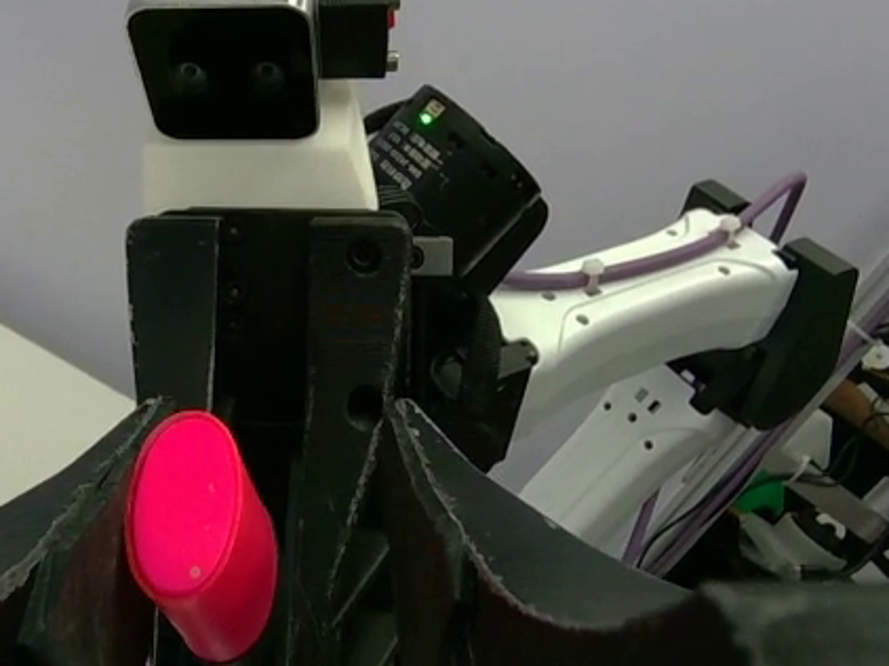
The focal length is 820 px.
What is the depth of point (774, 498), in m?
1.054
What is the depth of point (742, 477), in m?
0.753
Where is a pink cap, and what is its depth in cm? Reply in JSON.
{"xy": [199, 534], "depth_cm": 10.7}
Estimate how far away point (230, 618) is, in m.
0.114
